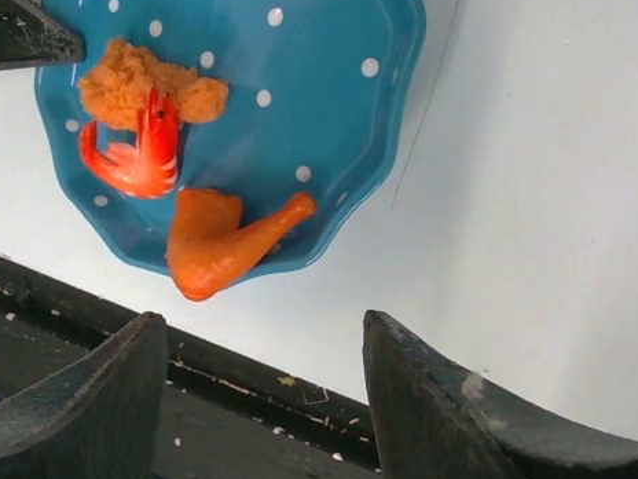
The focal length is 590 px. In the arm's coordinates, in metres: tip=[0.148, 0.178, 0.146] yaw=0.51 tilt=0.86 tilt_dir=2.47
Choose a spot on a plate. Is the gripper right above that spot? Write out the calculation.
Plate: at (297, 48)
Going straight down, the gripper lands at: (384, 264)
Offset right in the picture ≈ -0.037 m
Offset up in the picture ≈ 0.096 m
Picture right, in the arm's axes = (cos(yaw), sin(yaw)) = (cos(0.51), sin(0.51)) = (0.873, 0.488)
Picture up, in the arm's axes = (-sin(yaw), cos(yaw)) = (-0.488, 0.873)
Move = offset right × picture right + offset up × picture up = -0.037 × (0.873, 0.488) + 0.096 × (-0.488, 0.873) = (-0.079, 0.066) m
Target = tip + move = (0.148, 0.178) + (-0.079, 0.066) = (0.069, 0.244) m
Length of the move = √((-0.079)² + 0.066²) = 0.103 m
Lined up (within 0.02 m)? 0.103 ≥ 0.02, so no
